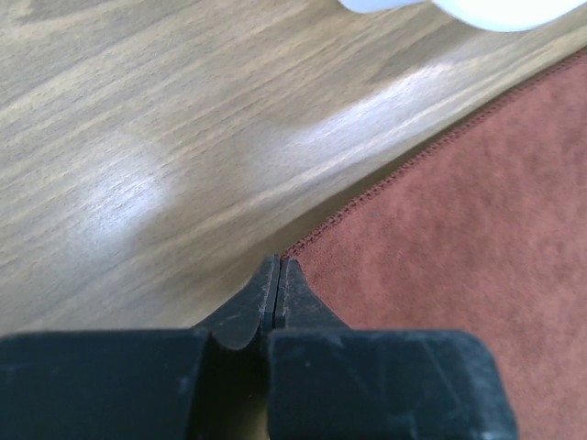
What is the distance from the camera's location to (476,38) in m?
0.202

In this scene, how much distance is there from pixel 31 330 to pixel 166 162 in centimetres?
9.8

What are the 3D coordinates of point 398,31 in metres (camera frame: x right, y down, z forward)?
(0.054, -0.103, 0.189)

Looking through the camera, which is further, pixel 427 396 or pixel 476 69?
pixel 476 69

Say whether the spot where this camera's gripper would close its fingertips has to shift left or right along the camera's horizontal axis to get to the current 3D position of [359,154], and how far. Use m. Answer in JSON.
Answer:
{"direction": "right", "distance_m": 0.040}

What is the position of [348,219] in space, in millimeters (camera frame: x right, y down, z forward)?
(28, -3, 195)

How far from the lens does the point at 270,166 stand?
0.181 meters

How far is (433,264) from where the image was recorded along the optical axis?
0.702 ft

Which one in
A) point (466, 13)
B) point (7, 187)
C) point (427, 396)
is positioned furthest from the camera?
point (7, 187)

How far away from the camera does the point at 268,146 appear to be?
0.588 ft

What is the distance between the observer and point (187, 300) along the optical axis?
18.0 centimetres

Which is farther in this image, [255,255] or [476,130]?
[476,130]

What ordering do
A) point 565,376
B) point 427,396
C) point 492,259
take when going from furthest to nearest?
point 565,376
point 492,259
point 427,396

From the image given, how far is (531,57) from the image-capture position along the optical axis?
8.41 inches

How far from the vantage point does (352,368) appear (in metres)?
0.031

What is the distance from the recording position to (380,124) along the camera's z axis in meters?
0.194

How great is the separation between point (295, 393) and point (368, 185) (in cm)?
17.5

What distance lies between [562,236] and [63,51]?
306mm

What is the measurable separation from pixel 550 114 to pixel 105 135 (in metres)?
0.256

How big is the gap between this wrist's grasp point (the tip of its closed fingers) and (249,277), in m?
0.043

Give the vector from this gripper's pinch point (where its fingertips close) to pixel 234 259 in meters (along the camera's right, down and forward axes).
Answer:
(-0.026, 0.001, 0.034)

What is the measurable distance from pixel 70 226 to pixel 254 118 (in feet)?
0.323

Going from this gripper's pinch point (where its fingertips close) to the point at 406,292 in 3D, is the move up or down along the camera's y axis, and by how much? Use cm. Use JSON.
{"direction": "down", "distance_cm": 2.4}

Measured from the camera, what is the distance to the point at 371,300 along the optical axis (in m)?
0.205

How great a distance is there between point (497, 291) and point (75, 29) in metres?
0.271

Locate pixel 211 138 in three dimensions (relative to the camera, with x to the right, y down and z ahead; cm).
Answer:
(-4.1, -4.1, 17.1)

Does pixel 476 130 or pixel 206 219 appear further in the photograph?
pixel 476 130
